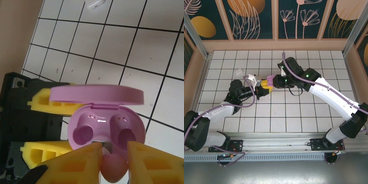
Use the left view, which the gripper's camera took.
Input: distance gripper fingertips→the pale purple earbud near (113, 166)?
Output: 0.015 meters
